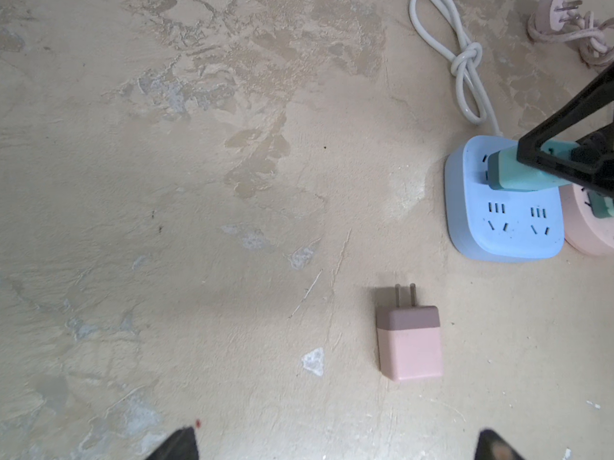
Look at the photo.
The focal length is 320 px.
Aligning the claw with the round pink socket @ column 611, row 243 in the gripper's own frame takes 25.0 cm right and 5.4 cm down.
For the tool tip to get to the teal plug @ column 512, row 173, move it 12.8 cm right, 1.7 cm up and 15.9 cm forward.
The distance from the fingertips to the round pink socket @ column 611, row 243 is 31.7 cm.
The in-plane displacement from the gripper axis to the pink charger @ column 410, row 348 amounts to 5.2 cm right and 8.1 cm down.
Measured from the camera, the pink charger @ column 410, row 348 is 22.1 cm away.
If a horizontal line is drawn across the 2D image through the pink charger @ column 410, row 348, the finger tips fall below it.
